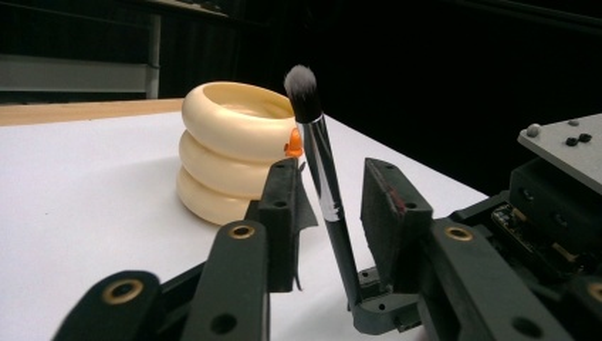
Is a grey-white tuft in the frame? (Y/N) -> Y
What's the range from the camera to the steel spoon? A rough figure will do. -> There isn't a steel spoon in this view.
In this picture, how far from the camera is pixel (544, 175)? A rough figure will do. -> It's roughly 15 cm from the lens.
Pixel (276, 236) vs pixel (223, 210): is the first one nearer the camera? (Y/N) -> Y
